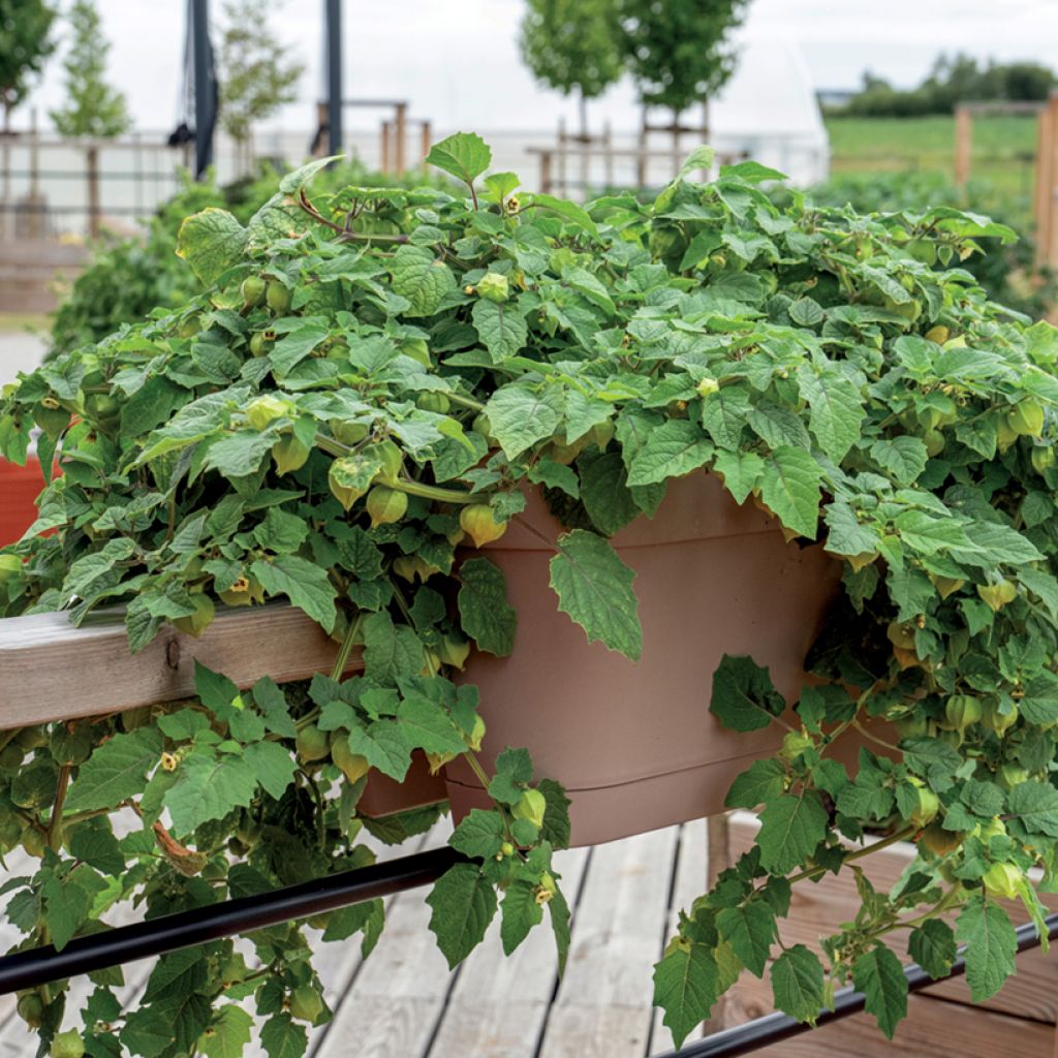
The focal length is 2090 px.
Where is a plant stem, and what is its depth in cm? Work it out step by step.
Position in the image: (57, 808)
Endpoints: (51, 848), (66, 764)
Size in the image = sqrt((66 - 51)**2 + (848 - 764)**2) = 85 px
Actual size ~ 5.5 cm
Distance = focal length * actual size / size in the image = 2090 * 5.5 / 85 = 135.2 cm
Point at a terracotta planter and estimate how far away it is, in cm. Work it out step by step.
Position in the image: (668, 689)
Endpoints: (456, 816), (780, 530)
Size in the image = sqrt((780 - 456)**2 + (816 - 530)**2) = 432 px
Actual size ~ 28.8 cm
Distance = focal length * actual size / size in the image = 2090 * 28.8 / 432 = 139.3 cm
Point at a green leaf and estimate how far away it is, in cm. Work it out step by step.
Position in the image: (597, 591)
Endpoints: (565, 533), (634, 660)
Size in the image = sqrt((634 - 565)**2 + (660 - 533)**2) = 145 px
Actual size ~ 8.9 cm
Distance = focal length * actual size / size in the image = 2090 * 8.9 / 145 = 128.3 cm
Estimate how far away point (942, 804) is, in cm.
140.4
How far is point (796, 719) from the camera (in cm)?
147.3
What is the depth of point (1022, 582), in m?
1.401
